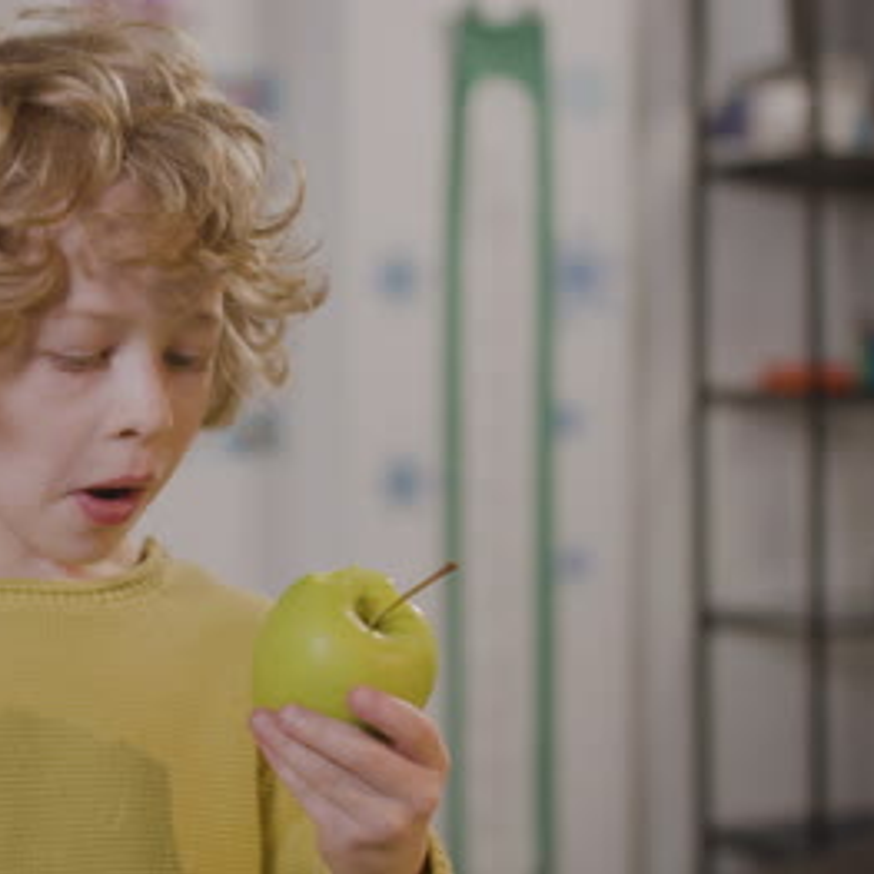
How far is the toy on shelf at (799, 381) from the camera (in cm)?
321.9
